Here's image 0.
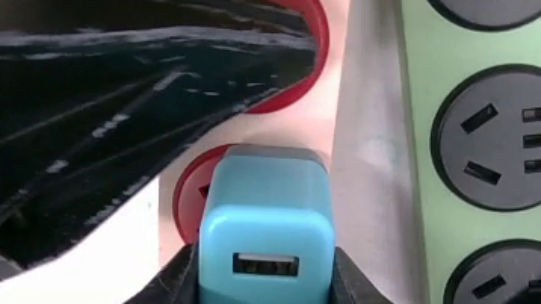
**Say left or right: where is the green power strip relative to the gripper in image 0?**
right

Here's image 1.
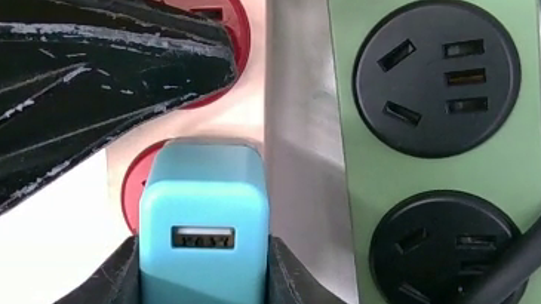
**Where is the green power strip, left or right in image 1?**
right

